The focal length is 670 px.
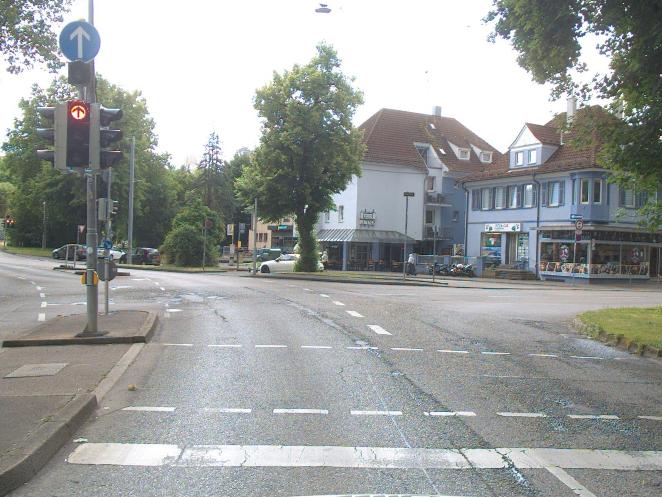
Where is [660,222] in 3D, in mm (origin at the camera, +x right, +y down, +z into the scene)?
(7624, -573, 15366)

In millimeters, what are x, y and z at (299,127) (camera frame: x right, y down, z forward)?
(-1567, -5711, 33463)

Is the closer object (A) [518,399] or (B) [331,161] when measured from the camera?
(A) [518,399]

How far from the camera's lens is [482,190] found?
53173mm

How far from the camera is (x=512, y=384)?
7742 mm

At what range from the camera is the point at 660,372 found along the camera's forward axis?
9088mm

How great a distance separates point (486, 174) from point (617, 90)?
120 ft

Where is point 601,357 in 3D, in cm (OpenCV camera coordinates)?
(418, 161, 1031)

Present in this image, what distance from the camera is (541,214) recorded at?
47.1 meters

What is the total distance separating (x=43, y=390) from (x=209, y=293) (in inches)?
571

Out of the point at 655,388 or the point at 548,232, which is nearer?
the point at 655,388

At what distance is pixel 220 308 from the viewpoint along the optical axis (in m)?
16.4

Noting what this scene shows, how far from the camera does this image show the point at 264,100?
117 ft

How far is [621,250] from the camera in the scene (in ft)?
144

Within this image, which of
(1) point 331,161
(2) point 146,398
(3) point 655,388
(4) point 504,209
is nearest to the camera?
(2) point 146,398

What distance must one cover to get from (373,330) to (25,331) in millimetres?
6184

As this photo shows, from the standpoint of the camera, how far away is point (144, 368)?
8174 mm

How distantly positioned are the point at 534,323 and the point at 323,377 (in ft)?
29.1

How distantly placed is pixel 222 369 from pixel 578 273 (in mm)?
39535

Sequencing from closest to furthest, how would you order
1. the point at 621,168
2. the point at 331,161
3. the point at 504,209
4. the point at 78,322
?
1. the point at 78,322
2. the point at 621,168
3. the point at 331,161
4. the point at 504,209

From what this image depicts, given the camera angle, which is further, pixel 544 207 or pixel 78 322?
pixel 544 207

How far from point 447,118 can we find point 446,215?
37.2ft

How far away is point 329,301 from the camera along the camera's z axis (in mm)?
19203
